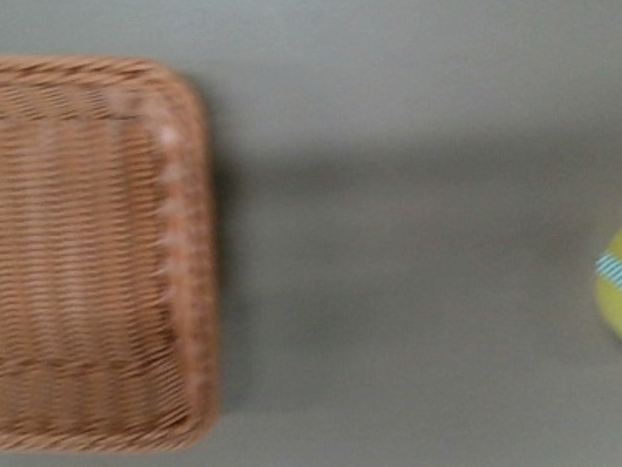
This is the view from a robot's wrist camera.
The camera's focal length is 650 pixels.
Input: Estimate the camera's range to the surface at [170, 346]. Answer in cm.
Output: 44.3 centimetres
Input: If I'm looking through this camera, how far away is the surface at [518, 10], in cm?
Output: 39.3 centimetres
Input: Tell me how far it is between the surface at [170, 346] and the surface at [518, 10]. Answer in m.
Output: 0.307 metres
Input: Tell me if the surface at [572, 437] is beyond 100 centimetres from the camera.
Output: no
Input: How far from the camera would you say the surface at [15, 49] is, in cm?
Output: 38.6 centimetres
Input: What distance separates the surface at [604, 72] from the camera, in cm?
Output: 40.5 centimetres
